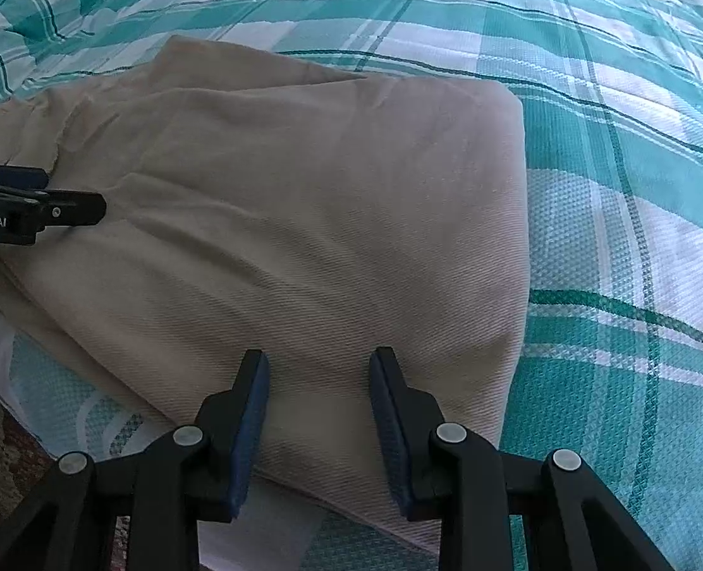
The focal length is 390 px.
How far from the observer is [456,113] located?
0.175m

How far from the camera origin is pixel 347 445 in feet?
0.367

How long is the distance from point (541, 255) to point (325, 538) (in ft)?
0.438

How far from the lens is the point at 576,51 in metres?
0.253

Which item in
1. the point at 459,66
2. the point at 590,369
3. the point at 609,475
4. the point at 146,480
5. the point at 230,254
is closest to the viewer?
the point at 146,480

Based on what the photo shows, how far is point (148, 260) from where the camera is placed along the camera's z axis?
0.512 feet

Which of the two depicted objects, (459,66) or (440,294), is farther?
(459,66)

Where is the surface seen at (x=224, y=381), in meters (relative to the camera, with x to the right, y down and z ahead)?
(-0.043, 0.033, 0.125)

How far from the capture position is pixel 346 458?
0.109 meters

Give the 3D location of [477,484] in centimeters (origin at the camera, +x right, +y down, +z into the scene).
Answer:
(2.5, 3.9, 6.7)

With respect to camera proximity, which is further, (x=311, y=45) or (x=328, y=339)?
(x=311, y=45)

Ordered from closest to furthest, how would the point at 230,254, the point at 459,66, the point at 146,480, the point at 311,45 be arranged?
the point at 146,480 → the point at 230,254 → the point at 459,66 → the point at 311,45

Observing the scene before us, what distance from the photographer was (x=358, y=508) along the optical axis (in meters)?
0.102

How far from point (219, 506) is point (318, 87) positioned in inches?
8.44

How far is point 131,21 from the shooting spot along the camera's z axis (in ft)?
1.358

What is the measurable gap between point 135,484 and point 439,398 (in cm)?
8.7

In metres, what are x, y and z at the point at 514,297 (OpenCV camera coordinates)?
(0.058, 0.005, 0.130)

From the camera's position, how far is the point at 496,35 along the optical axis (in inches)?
10.55

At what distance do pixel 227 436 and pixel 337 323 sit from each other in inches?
2.42

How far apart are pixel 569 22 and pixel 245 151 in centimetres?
36.3

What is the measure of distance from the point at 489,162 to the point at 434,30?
20.1 cm

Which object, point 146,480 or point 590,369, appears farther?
point 590,369

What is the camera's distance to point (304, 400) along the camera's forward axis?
0.123 metres
